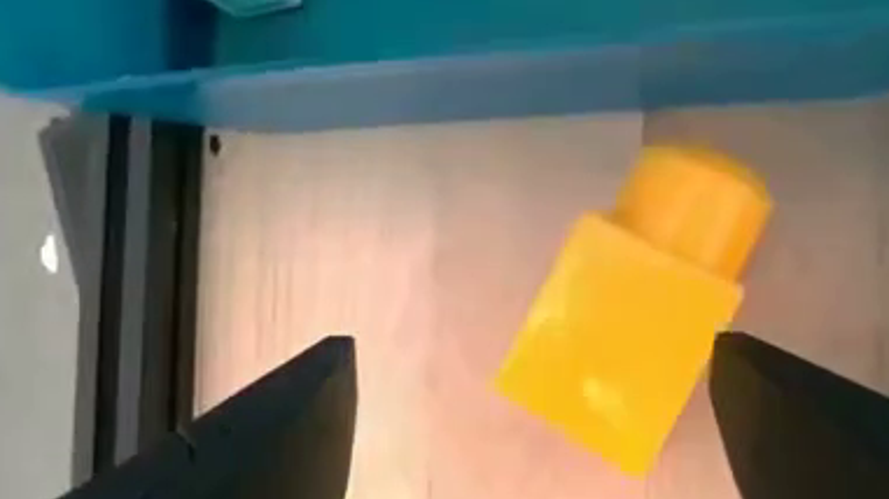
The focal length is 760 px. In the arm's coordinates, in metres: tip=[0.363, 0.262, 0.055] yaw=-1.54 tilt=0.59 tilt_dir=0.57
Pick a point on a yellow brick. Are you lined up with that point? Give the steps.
Yellow brick: at (626, 318)
Where the gripper would land: (564, 355)
Error right in the picture ≈ 0.011 m
Error up in the picture ≈ 0.006 m
Picture right, in the arm's axes = (cos(yaw), sin(yaw)) = (cos(-1.54), sin(-1.54)) = (0.031, -1.000)
Picture up, in the arm's axes = (-sin(yaw), cos(yaw)) = (1.000, 0.031)
Move = error right · picture right + error up · picture up = 0.011 · (0.031, -1.000) + 0.006 · (1.000, 0.031) = (0.006, -0.011) m
New position = tip + move = (0.363, 0.262) + (0.006, -0.011) = (0.369, 0.251) m
Length of the move = √(0.006² + (-0.011)²) = 0.013 m
Lined up (within 0.02 m)? 0.013 < 0.02, so yes
